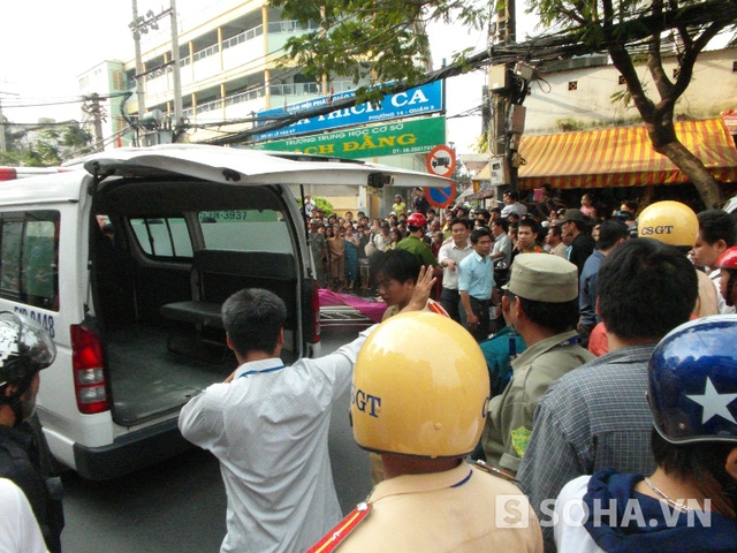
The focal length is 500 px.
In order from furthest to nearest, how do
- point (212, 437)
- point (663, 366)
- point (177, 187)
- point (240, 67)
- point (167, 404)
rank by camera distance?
point (240, 67), point (177, 187), point (167, 404), point (212, 437), point (663, 366)

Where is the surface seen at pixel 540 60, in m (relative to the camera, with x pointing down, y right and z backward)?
(-3.35, 2.67, -7.82)

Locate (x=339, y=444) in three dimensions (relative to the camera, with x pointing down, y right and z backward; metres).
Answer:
(1.33, -0.23, -4.00)

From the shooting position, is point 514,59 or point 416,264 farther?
point 514,59

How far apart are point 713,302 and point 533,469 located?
6.12 ft

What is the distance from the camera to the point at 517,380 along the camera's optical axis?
1.67 metres

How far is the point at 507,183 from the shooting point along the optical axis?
845 centimetres

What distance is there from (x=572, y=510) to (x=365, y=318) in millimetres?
6632

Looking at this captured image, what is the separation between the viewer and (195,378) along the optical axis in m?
4.30

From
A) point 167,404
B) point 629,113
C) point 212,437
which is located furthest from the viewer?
point 629,113

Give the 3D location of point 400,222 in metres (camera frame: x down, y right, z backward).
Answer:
(-1.29, 0.76, -12.17)

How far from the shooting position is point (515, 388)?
1.65m

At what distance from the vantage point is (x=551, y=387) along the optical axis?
4.70ft

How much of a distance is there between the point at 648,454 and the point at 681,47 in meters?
11.4

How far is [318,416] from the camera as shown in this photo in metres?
1.97

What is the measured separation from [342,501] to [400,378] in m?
2.61

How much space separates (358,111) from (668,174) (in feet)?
22.9

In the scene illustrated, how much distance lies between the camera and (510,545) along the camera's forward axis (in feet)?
3.07

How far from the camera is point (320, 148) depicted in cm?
1414

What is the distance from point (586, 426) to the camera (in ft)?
4.29

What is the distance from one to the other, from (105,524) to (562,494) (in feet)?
9.53

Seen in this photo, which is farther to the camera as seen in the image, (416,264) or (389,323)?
(416,264)

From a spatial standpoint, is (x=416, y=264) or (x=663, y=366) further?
(x=416, y=264)
